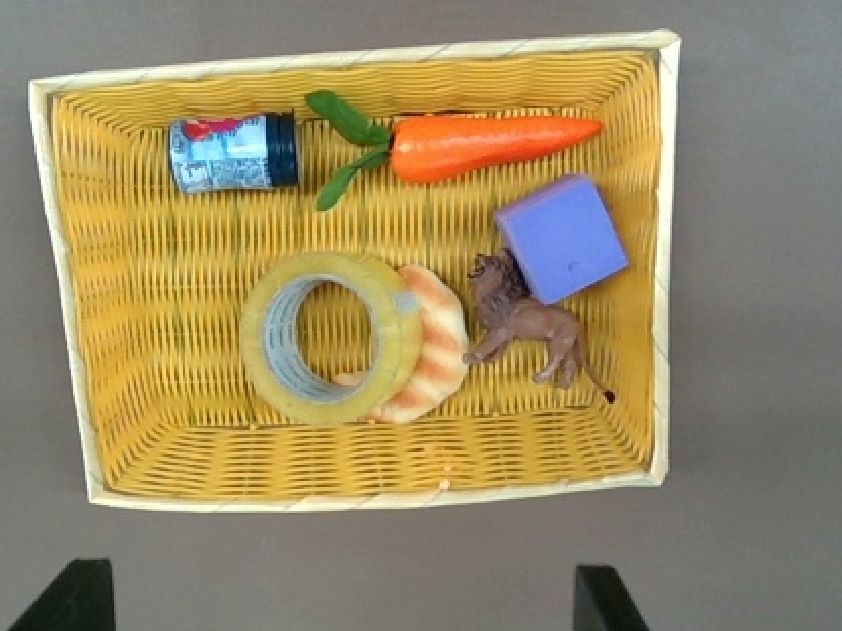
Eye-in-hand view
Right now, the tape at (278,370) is 358 millimeters from the gripper tips.
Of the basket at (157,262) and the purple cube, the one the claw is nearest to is the purple cube.
